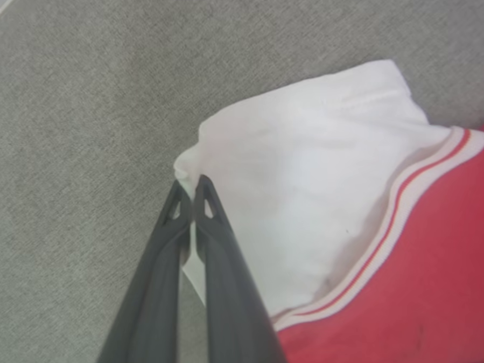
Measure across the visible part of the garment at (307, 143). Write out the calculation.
True size ≈ 9.1 cm
Opposite edges: (272, 91), (371, 236)
Apparent size = sqrt((371 - 272)^2 + (236 - 91)^2) = 176 px
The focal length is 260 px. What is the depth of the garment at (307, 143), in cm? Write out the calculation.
Depth = focal length * true size / apparent size = 260 * 9.1 / 176 = 13.4 cm
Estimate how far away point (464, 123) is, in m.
0.133
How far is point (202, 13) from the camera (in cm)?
13.3
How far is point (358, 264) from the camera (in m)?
0.136
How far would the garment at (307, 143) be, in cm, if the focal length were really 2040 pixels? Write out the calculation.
Depth = focal length * true size / apparent size = 2040 * 9.1 / 176 = 105.5 cm
